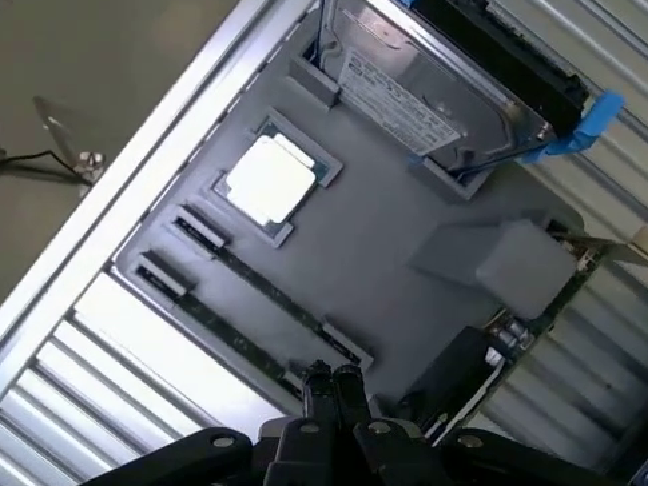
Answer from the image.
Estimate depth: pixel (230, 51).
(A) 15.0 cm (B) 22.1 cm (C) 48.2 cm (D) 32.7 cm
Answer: (D) 32.7 cm
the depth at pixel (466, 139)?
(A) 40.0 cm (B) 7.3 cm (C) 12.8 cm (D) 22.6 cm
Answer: (D) 22.6 cm
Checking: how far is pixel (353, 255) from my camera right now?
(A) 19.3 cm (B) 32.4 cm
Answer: (B) 32.4 cm
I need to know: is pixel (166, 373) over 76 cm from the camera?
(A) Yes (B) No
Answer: (B) No
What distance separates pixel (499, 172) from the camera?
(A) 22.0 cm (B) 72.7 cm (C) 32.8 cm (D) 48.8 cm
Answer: (C) 32.8 cm
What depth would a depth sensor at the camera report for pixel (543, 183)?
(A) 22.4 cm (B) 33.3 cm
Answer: (B) 33.3 cm
